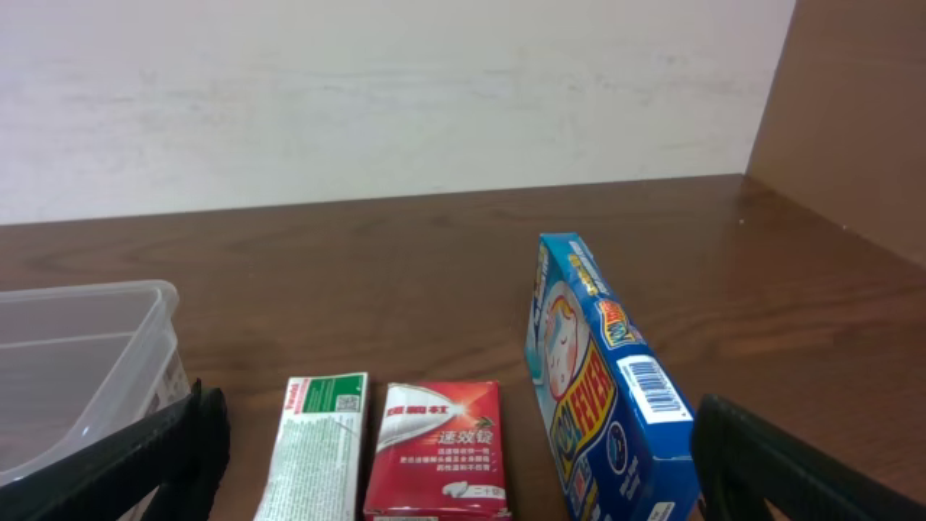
Operator: To reach the blue box at (615, 411) from the image centre, should the gripper move towards or away from the image's left edge?
Robot: away from
Operator: Could the gripper sweep through the whole left half of the photo and hit the part of the container at (91, 369)?
Robot: yes
Operator: With col = 1 - int(2 * x / width), which index would the blue box at (615, 411) get, column 1 or column 0?
Robot: column 0
